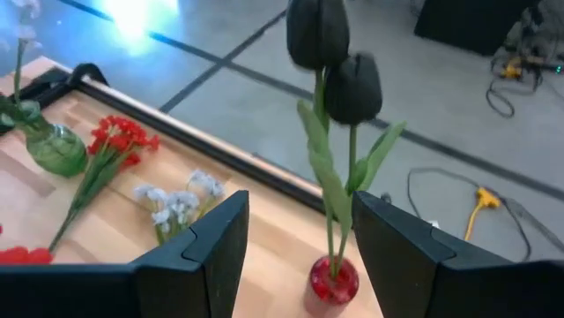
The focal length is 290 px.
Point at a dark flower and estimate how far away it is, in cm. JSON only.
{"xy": [318, 36], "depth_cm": 14.5}
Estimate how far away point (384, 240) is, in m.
0.082
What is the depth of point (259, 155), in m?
1.594
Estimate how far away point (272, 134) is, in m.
1.685
